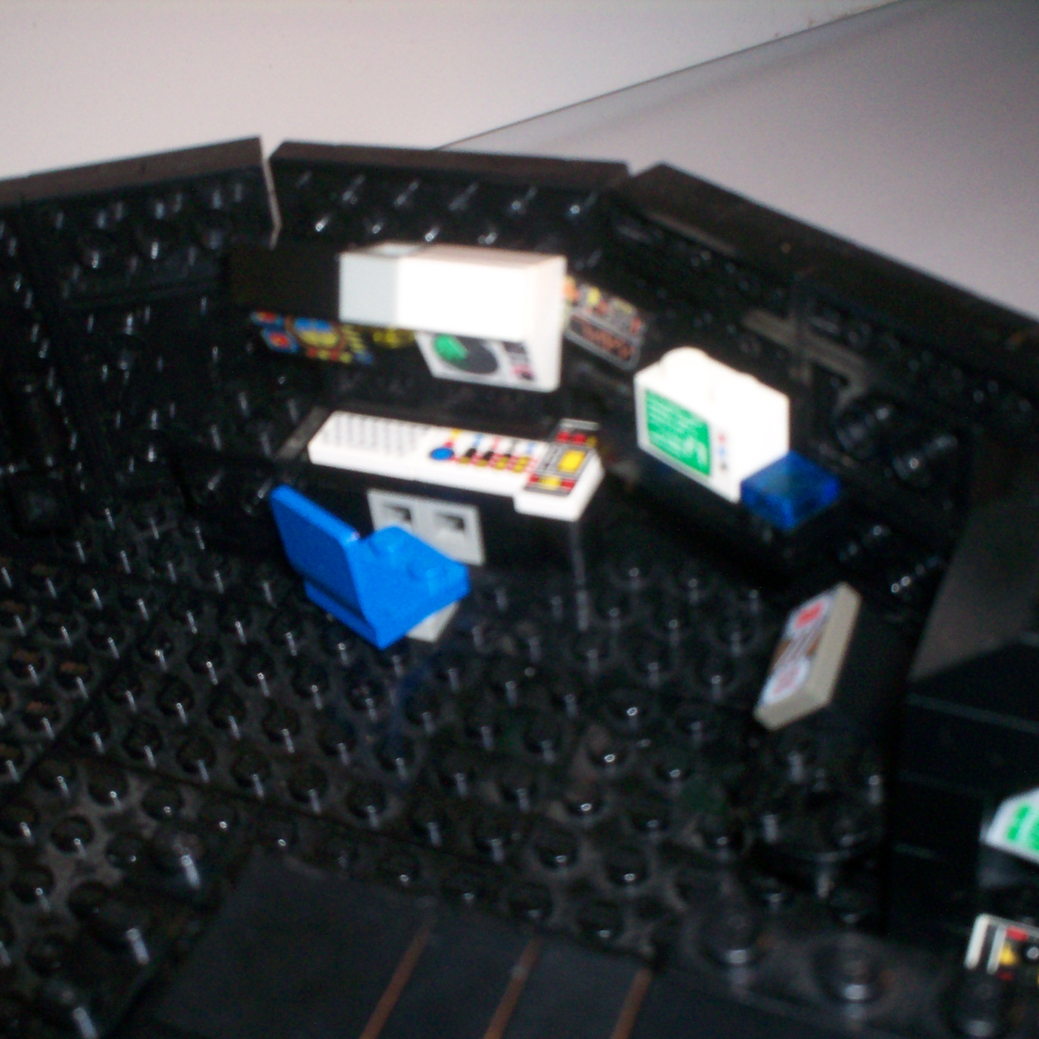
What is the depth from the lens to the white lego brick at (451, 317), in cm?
19.4
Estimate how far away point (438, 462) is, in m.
0.215
